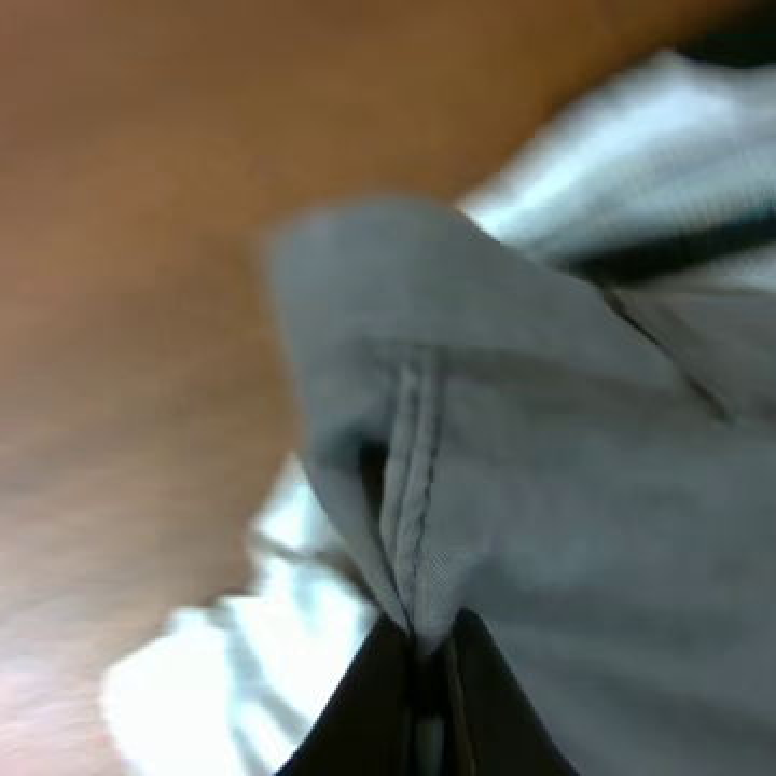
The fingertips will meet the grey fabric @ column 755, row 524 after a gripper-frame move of 11.5 centimeters right, 7.4 centimeters down and 13.0 centimeters forward.
